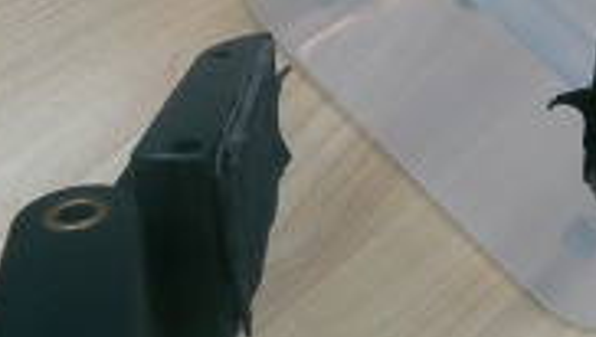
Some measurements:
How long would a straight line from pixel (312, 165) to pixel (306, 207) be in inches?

0.6

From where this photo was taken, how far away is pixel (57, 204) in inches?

3.1

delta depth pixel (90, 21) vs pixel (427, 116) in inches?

1.5

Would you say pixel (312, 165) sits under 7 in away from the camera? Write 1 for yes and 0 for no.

0

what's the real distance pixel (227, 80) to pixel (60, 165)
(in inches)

5.2

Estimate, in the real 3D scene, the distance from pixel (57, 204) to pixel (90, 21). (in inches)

6.7

